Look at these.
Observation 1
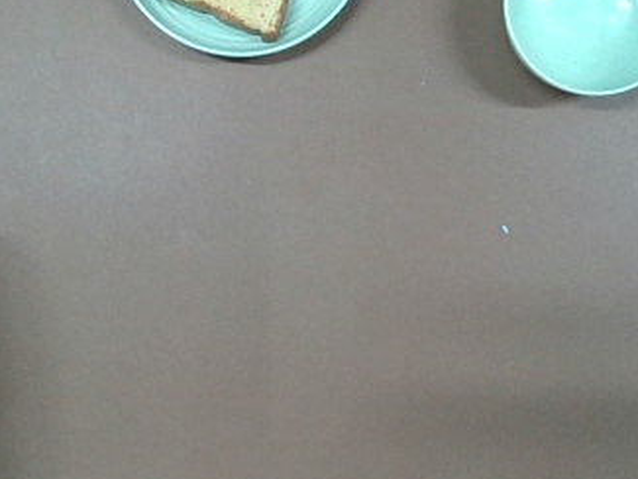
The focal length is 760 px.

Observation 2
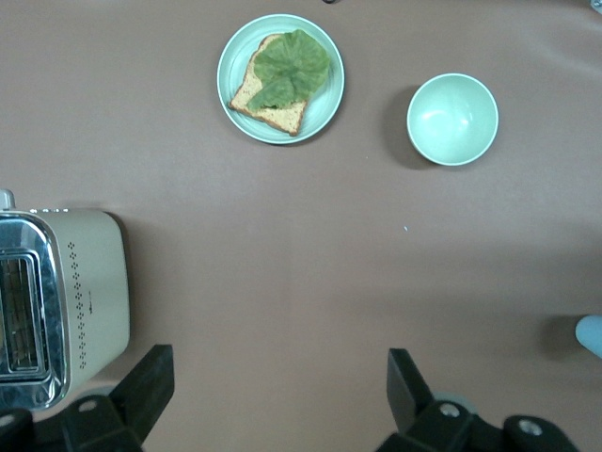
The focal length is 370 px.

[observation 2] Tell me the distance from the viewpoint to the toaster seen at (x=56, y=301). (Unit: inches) Along the camera's viewing axis, the toaster seen at (x=56, y=301) is 17.5 in out.
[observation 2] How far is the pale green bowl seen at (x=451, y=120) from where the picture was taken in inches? The camera is separated from the pale green bowl seen at (x=451, y=120) by 22.8 in.
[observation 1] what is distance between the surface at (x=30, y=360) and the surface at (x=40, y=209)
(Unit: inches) The straight-line distance between the surface at (x=30, y=360) and the surface at (x=40, y=209) is 4.9 in.
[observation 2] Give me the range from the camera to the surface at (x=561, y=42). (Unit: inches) The estimated depth of the surface at (x=561, y=42) from the camera is 22.8 in.
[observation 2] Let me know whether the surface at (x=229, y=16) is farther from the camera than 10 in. Yes.
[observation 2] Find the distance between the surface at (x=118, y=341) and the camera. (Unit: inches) The surface at (x=118, y=341) has a depth from the camera of 22.4 in.
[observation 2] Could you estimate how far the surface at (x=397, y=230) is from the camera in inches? The camera sees the surface at (x=397, y=230) at a depth of 23.8 in.
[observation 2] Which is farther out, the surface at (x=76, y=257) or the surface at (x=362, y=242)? Between the surface at (x=76, y=257) and the surface at (x=362, y=242), the greater distance from the camera belongs to the surface at (x=362, y=242).
